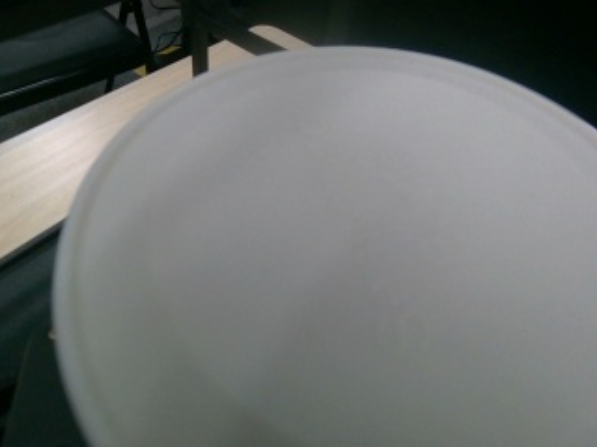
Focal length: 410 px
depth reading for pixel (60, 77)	88cm
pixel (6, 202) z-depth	34cm
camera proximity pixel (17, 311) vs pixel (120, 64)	Pixel (17, 311)
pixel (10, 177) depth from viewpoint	36cm
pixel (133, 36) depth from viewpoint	98cm
